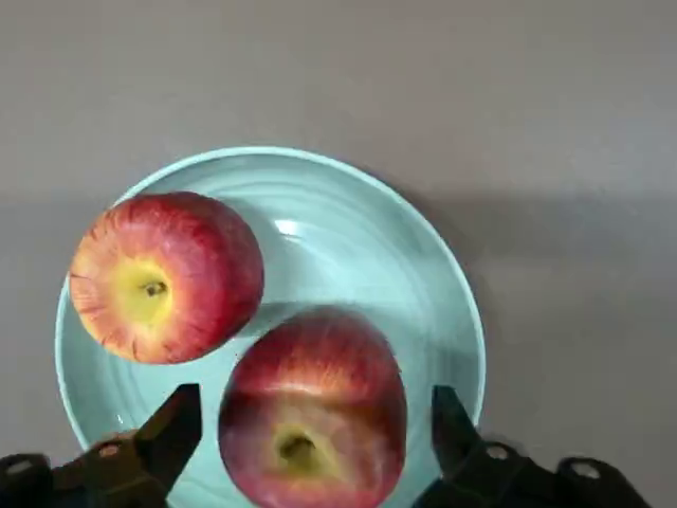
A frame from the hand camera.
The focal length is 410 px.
Who's closer to the camera, the point at (474, 459) or the point at (208, 41)?

the point at (474, 459)

Who's closer to the camera, the point at (583, 268) or the point at (66, 432)?

the point at (583, 268)

How far is the point at (83, 206) from me, looking through this camera in cm?

21 cm

distance camera the green plate near (423, 275)
Give it in cm.

18 cm

What depth would a depth sensor at the camera report for the point at (337, 40) in cm?

19 cm

